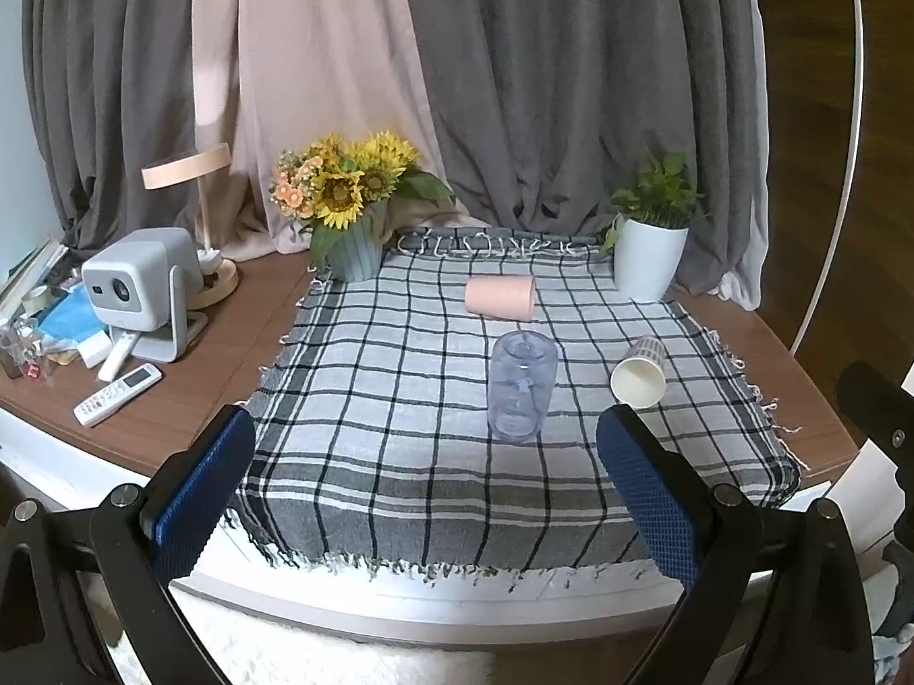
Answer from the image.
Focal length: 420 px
1. If x runs from the photo's left edge rightward, is the pink cup at (506, 296)'s x minus the white potted plant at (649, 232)'s x negative?
[A] no
[B] yes
[B]
2. Which way, right or left, would the white potted plant travel in the picture if someone kicked it straight away from the pink cup at (506, 296)?
[A] right
[B] left
[A]
